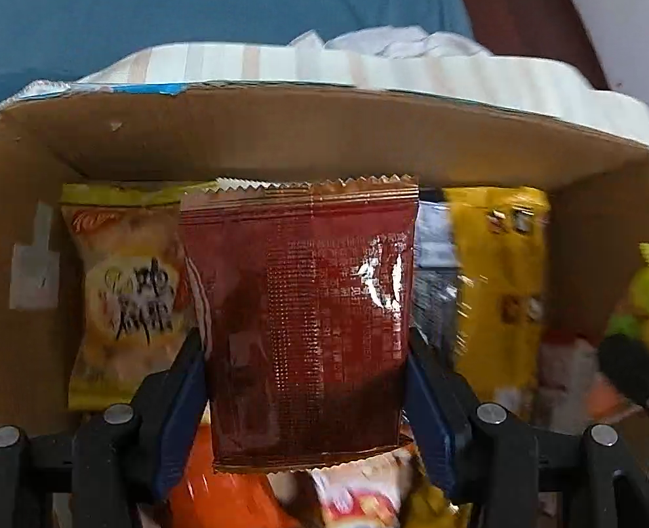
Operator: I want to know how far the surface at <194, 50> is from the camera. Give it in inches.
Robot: 10.2 in
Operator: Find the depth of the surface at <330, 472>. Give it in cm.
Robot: 19.7 cm
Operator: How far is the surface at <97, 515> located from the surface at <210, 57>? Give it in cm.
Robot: 28.9 cm
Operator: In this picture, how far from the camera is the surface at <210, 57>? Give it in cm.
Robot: 25.8 cm
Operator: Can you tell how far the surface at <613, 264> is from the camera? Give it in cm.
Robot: 20.6 cm
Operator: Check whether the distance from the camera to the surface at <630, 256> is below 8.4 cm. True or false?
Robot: false
